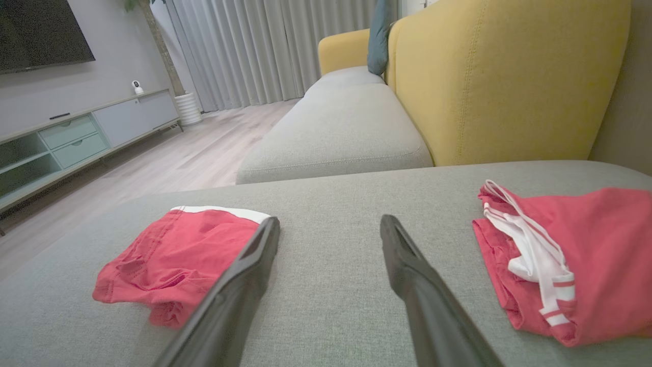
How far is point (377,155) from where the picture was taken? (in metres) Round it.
Roughly 0.64m

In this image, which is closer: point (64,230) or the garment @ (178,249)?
The garment @ (178,249)

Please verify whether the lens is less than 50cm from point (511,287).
Yes

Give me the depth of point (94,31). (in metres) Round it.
Roughly 2.27m

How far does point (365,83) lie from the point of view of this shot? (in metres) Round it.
Roughly 1.54m

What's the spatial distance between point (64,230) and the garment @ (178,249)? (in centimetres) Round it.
Roughly 166cm

